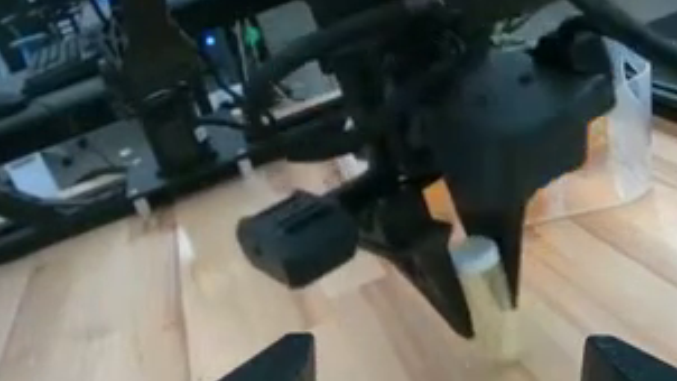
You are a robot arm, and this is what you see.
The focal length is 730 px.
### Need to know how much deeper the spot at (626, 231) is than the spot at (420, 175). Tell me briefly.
Roughly 5.0 inches.

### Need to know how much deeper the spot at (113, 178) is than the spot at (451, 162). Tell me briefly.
Roughly 20.9 inches.

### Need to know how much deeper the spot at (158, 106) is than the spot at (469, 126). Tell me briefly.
Roughly 17.6 inches.

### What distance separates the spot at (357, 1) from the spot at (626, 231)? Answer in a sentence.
It comes to 9.9 inches.

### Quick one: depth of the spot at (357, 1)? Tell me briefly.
About 10.3 inches from the camera.

